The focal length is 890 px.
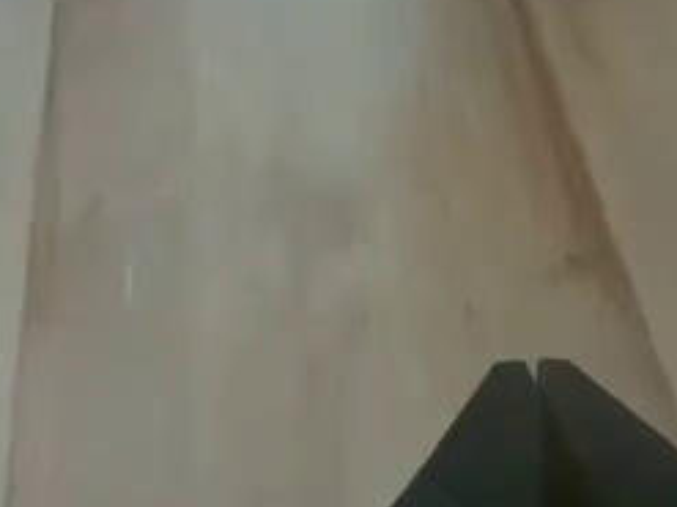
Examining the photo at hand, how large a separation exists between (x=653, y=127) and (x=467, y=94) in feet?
0.15

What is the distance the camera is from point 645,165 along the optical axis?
189 mm

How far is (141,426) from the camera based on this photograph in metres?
0.20

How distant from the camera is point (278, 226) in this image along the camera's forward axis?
21.3 centimetres

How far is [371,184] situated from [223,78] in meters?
0.06

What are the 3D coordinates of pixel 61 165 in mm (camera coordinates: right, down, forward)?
(-72, -23, 247)

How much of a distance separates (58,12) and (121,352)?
0.425 ft

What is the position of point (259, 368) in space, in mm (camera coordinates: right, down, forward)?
(-16, 24, 193)

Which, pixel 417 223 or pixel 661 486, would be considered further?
pixel 417 223

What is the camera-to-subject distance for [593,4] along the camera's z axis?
0.22 metres

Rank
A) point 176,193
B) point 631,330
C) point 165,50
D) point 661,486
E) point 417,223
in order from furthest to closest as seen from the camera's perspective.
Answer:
point 165,50
point 176,193
point 417,223
point 631,330
point 661,486

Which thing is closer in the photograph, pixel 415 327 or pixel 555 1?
pixel 415 327

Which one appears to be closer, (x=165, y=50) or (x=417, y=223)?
(x=417, y=223)

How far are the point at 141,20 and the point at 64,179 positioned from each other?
0.06m

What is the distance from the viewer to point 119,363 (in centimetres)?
20.6

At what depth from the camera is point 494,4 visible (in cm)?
23.0

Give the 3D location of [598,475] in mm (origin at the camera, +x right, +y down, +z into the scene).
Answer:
(22, 19, 73)

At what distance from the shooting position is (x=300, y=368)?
0.624 feet

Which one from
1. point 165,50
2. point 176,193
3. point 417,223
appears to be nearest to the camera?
point 417,223

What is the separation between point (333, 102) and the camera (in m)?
0.23

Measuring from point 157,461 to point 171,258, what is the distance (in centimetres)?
5.0

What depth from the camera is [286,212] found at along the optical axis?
21.4 centimetres

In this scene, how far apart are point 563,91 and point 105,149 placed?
12.1 cm
